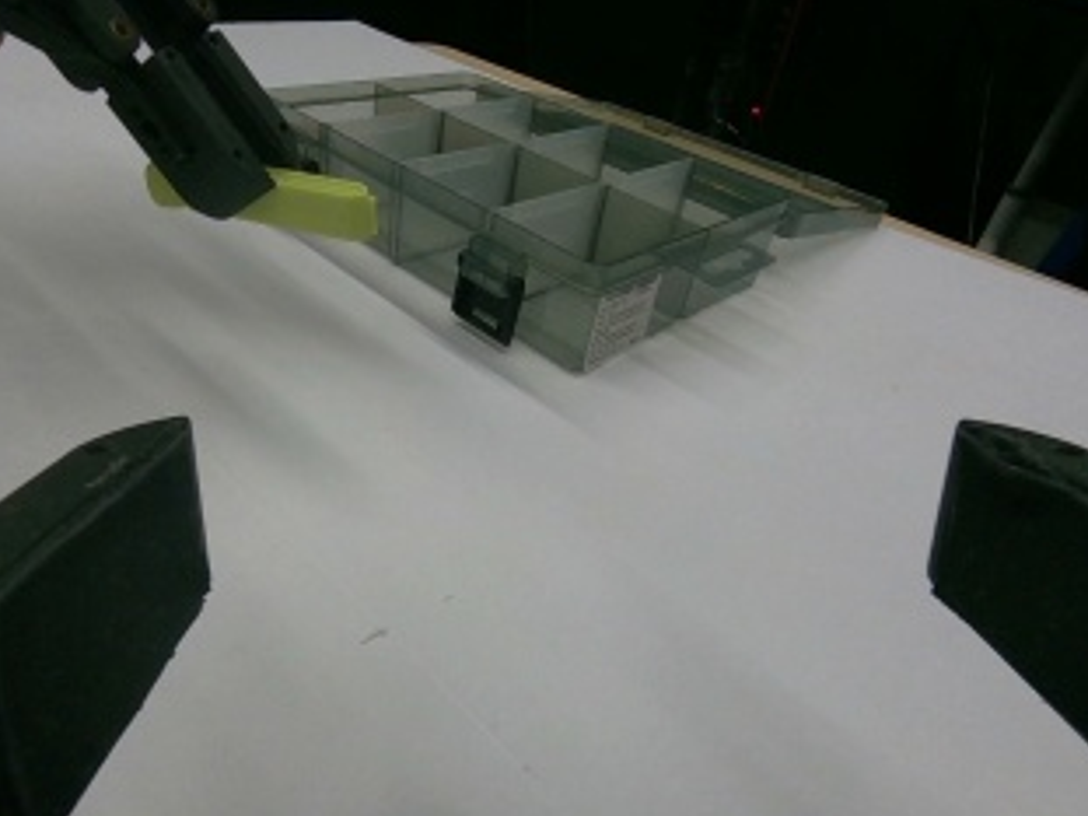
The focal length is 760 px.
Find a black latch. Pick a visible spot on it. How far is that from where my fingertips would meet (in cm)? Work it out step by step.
Where the fingertips would meet: pixel (562, 442), depth ≈ 11.2 cm
Black latch: pixel (491, 299), depth ≈ 25.6 cm
Ahead = object depth − fingertip depth = 25.6 − 11.2 = 14.4 cm
Right of the fingertips ≈ -1.3 cm
Down from the fingertips ≈ -4.0 cm
Total distance = √(ahead² + right² + down²) = √(14.4² + (-1.3)² + (-4.0)²) = 15.0 cm
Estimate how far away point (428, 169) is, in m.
0.290
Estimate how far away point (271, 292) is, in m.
0.272
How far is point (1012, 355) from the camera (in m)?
0.313
